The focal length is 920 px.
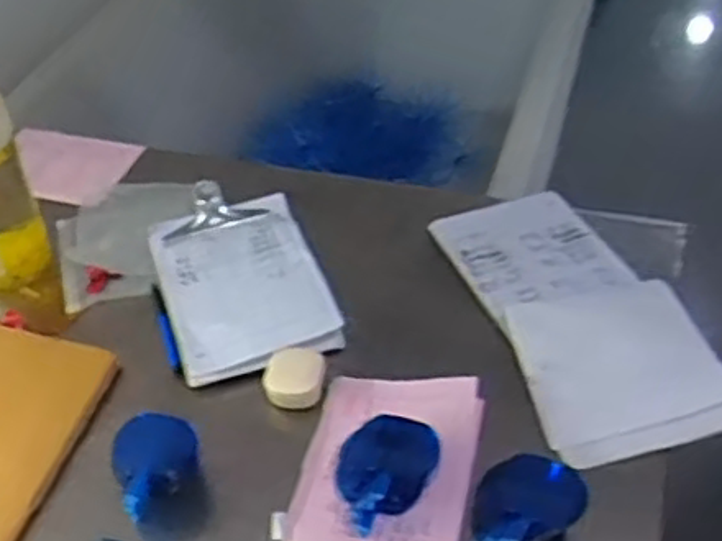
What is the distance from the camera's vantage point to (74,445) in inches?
30.56

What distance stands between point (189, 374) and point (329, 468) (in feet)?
0.538

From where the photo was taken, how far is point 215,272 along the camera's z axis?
903mm

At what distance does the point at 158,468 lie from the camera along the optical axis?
72.6 centimetres

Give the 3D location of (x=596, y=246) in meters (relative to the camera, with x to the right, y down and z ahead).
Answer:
(0.237, -0.024, 0.958)

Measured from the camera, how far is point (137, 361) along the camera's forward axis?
0.846 metres

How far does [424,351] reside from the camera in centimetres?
160.1

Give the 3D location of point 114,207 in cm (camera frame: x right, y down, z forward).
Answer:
(-27.3, -7.0, 100.1)

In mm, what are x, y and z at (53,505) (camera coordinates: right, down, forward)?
(-257, 197, 749)

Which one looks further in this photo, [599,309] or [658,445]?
[599,309]

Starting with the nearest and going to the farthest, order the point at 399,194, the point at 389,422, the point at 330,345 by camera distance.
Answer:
the point at 389,422 < the point at 330,345 < the point at 399,194

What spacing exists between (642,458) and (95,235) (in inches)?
23.06

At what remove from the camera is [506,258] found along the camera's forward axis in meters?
0.934

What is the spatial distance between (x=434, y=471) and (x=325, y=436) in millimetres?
101

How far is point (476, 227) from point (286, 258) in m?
0.203

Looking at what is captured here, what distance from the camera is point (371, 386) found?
2.642 feet

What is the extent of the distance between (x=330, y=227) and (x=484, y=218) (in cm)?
26.7

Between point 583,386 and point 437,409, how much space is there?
12.3 cm

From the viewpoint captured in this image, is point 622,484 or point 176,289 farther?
point 176,289

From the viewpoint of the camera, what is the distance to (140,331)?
2.880 feet

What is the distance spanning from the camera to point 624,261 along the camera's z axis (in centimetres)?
93.7

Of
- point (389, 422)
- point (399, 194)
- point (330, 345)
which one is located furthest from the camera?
point (399, 194)
